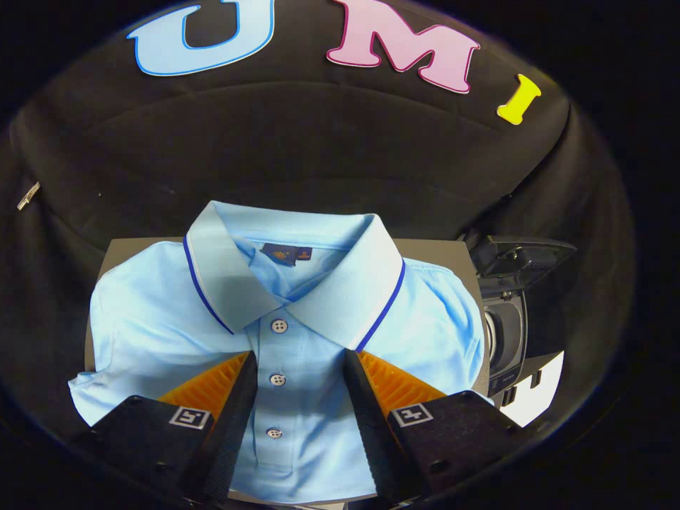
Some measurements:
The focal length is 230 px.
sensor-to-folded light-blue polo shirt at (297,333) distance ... 12 cm
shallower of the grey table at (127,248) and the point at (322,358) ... The point at (322,358)
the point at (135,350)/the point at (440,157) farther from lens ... The point at (440,157)
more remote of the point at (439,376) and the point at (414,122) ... The point at (414,122)
